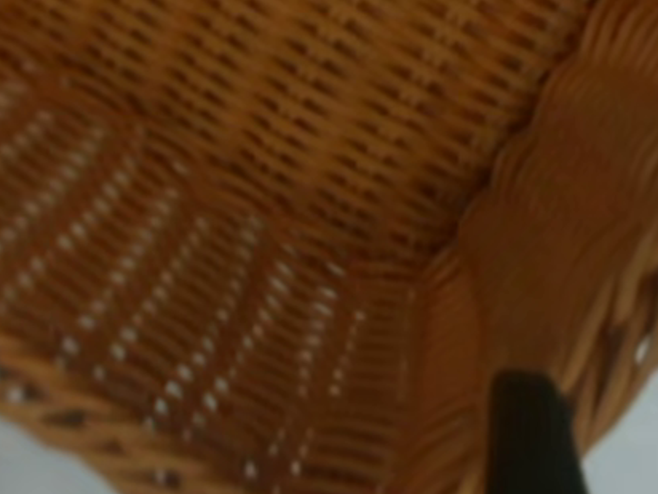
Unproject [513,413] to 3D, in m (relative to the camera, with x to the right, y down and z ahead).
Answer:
(0.021, 0.019, 0.113)

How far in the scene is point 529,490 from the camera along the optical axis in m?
0.098

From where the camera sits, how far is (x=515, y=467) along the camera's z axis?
102 millimetres

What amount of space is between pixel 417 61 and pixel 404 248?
0.161 ft

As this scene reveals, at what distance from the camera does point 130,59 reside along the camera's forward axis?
0.836 feet

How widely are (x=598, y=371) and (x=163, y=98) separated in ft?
0.462

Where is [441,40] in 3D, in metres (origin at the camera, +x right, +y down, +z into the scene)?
(0.028, -0.051, 0.240)

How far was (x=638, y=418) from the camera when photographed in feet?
0.889

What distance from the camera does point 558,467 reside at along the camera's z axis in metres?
0.101

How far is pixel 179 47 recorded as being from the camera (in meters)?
0.252

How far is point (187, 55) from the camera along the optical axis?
0.252 m

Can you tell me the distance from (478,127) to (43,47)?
0.116 metres

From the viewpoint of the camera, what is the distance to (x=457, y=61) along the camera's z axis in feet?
0.788

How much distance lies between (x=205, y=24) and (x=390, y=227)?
0.071 m

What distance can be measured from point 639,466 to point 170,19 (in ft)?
0.580

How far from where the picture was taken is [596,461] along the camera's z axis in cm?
27.6

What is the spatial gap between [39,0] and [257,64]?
0.060m

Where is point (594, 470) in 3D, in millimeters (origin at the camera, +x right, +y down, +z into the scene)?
(75, 63, 277)

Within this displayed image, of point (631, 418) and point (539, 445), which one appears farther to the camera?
point (631, 418)
